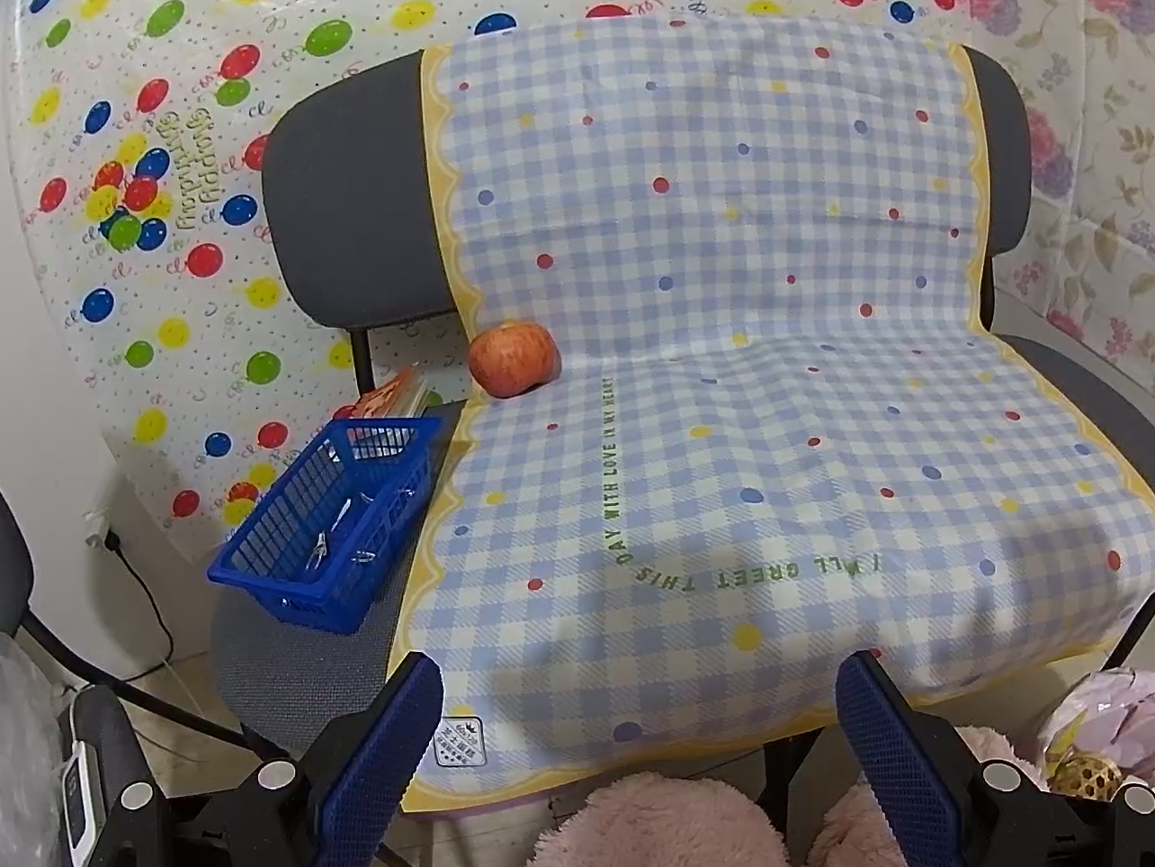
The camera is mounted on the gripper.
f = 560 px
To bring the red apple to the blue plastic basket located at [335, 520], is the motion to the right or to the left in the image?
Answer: left
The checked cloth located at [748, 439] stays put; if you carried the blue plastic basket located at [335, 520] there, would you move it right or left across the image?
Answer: right
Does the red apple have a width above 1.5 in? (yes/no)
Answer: Yes.
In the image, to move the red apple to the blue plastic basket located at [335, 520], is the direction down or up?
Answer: down
